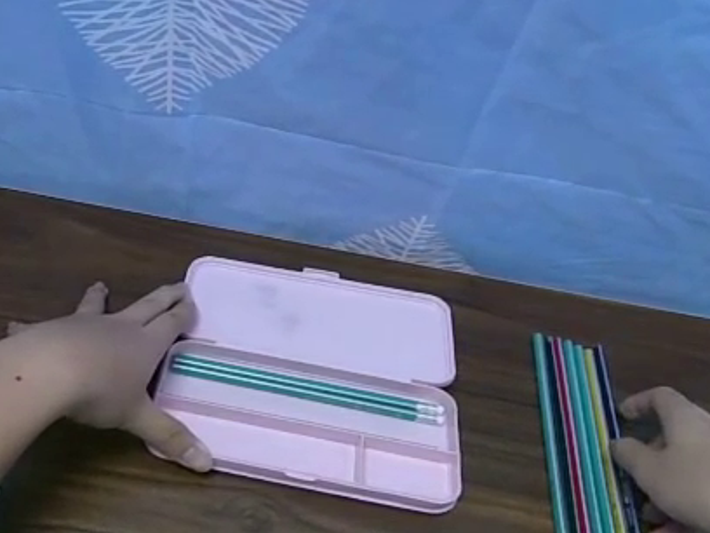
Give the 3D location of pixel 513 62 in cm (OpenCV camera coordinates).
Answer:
(9.3, -13.4, 50.0)

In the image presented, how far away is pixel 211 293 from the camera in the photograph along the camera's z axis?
2.052 feet

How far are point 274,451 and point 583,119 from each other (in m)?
0.30

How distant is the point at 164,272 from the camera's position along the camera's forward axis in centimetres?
63.1

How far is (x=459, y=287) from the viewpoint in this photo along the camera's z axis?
2.315 feet

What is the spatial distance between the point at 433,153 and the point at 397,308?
0.14 m

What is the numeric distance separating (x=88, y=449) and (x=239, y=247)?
21.5cm

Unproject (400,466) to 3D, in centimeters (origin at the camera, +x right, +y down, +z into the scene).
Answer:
(2.6, 13.9, 57.0)

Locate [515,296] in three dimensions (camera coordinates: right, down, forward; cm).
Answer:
(12.8, 2.5, 72.7)

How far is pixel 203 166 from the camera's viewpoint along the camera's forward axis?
61.6cm

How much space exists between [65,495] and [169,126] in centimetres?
27.7

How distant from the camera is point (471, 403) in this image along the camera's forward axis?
63.9 centimetres

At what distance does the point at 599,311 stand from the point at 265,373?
30.5 centimetres

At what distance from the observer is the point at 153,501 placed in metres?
0.53

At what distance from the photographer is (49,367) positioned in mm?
423

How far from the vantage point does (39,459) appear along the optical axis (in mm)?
523

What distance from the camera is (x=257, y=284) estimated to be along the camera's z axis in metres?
0.65
